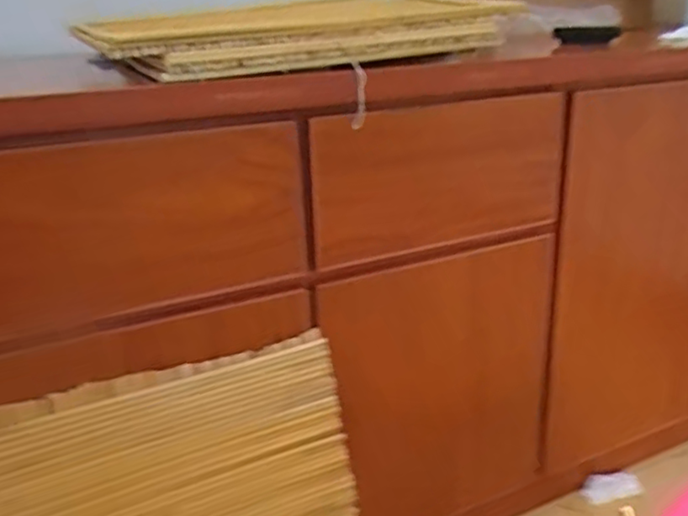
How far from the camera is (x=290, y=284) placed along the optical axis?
78.7 centimetres

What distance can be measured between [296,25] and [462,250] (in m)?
0.378

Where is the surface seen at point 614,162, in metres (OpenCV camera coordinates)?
(0.400, -0.141, 0.909)

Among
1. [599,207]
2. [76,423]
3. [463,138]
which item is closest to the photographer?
[76,423]

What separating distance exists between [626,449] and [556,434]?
0.251 metres

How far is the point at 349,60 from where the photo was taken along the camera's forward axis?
0.724 meters

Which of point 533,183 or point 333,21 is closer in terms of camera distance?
point 333,21

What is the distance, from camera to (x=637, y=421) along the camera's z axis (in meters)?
1.132

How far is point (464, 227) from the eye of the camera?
0.868 metres

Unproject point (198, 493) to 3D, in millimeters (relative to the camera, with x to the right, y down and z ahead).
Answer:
(-168, 273, 756)

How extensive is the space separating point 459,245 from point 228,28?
16.54 inches

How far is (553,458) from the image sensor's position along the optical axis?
41.52 inches

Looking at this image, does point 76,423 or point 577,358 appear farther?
point 577,358

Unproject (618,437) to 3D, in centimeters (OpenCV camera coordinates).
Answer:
(49.1, 31.9, 113.0)

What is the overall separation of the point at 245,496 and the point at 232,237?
309 mm

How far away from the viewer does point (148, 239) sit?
2.325 feet

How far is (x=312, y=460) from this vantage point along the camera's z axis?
796 mm

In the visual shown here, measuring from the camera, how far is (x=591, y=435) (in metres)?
1.072

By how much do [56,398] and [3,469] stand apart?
8.1cm

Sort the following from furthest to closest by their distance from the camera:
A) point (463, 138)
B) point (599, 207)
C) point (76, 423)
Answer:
point (599, 207) > point (463, 138) > point (76, 423)

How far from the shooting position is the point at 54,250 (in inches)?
26.44

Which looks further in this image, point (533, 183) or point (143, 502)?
point (533, 183)

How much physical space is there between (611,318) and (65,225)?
797 mm
